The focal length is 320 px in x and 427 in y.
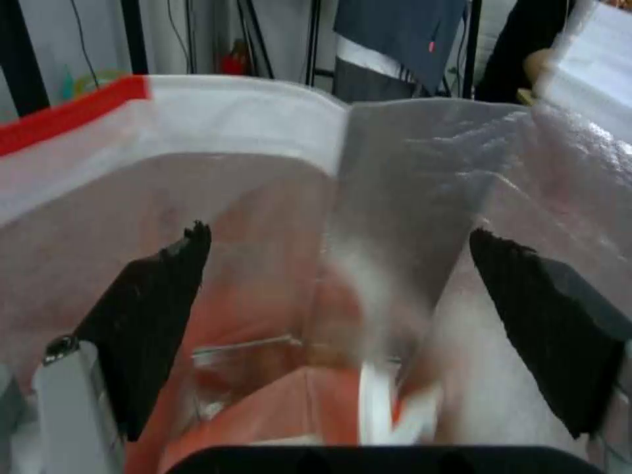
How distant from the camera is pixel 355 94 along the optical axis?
0.90m

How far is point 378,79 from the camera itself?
0.86 meters

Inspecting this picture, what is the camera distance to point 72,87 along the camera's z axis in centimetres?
79.2

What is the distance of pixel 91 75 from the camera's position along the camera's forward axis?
2.791ft

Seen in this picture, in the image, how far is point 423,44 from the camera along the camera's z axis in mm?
849

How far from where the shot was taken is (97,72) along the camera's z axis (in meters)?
0.89

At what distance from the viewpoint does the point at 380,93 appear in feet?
2.88

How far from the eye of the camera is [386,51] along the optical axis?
833 millimetres
